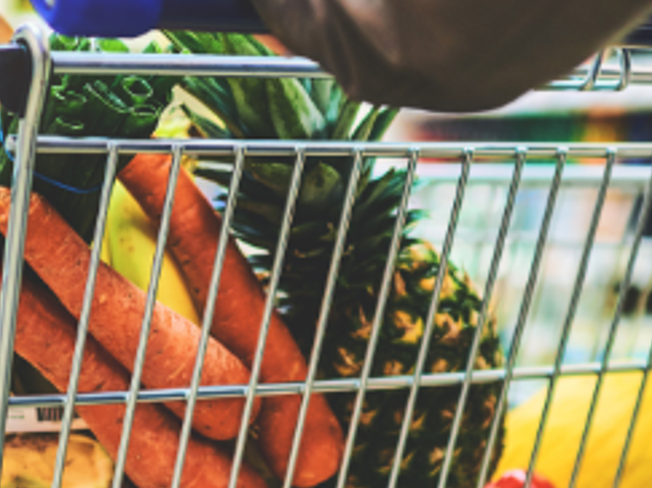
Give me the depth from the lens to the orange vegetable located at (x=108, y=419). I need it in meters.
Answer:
Depth: 0.996 meters.
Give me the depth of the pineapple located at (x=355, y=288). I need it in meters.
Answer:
Depth: 1.054 meters.
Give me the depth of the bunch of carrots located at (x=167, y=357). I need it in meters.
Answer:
Depth: 0.989 meters.
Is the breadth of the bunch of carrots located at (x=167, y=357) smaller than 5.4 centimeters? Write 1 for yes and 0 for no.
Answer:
0
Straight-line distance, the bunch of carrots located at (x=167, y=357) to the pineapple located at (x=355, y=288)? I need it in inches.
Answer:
Looks like 4.9 inches.
